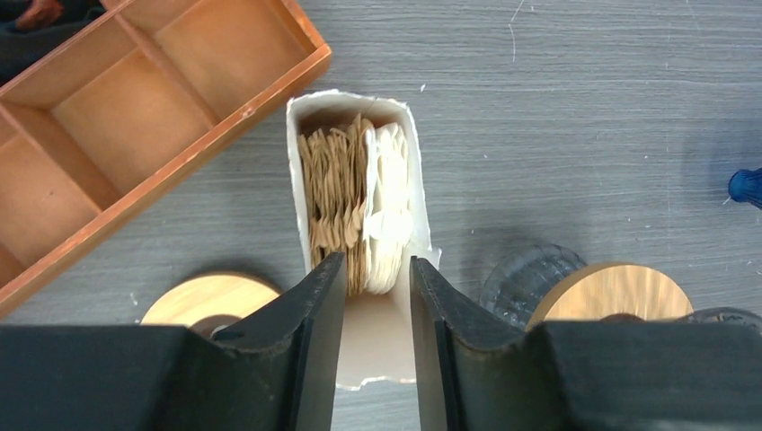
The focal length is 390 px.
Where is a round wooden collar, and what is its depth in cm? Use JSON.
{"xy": [612, 287], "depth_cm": 23.4}
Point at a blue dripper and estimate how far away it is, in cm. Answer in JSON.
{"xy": [744, 186], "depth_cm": 35.6}
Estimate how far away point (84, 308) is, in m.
0.283
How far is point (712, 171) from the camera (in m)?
0.361
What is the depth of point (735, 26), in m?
0.343
